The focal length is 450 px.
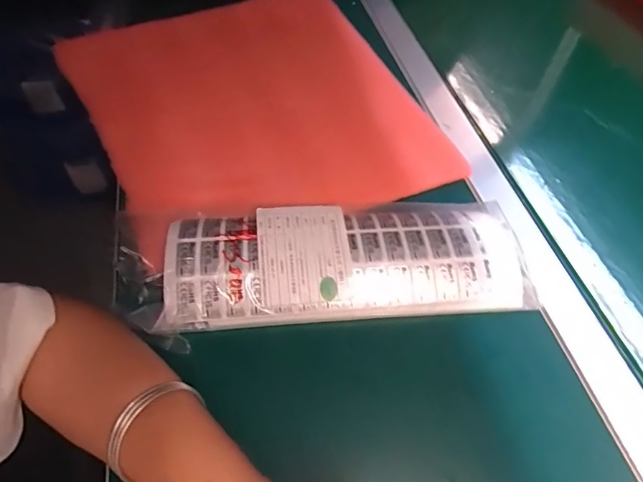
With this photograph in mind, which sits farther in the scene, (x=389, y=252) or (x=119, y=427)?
(x=389, y=252)

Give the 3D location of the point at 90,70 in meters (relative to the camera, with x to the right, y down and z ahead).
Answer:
(-0.407, -0.300, 0.800)

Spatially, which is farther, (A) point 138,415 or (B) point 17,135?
(B) point 17,135

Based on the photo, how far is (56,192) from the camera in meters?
1.268

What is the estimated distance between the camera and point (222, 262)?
1.203 feet

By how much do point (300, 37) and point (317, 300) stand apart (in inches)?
22.52

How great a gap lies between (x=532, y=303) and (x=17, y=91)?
113.4 cm

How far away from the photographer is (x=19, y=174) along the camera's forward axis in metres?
1.206

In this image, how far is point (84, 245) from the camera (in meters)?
1.384

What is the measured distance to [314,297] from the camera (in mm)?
361

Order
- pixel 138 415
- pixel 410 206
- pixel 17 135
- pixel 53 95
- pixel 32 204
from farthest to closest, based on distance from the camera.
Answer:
pixel 32 204 → pixel 17 135 → pixel 53 95 → pixel 410 206 → pixel 138 415

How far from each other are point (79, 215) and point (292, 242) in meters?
1.173

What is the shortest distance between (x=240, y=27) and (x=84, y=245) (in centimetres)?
99.9

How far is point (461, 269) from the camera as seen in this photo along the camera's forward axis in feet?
1.229

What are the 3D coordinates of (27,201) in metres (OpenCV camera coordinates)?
(-0.819, -0.109, 1.267)

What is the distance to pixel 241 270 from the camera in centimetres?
36.5

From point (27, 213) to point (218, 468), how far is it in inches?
51.87

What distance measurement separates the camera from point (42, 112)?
1051mm

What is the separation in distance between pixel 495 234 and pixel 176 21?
50.7cm

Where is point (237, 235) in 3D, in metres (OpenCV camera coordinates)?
(-0.070, -0.005, 0.381)

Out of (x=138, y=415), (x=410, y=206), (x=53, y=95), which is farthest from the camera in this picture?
(x=53, y=95)

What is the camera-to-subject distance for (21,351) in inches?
11.47

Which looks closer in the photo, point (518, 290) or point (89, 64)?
point (518, 290)
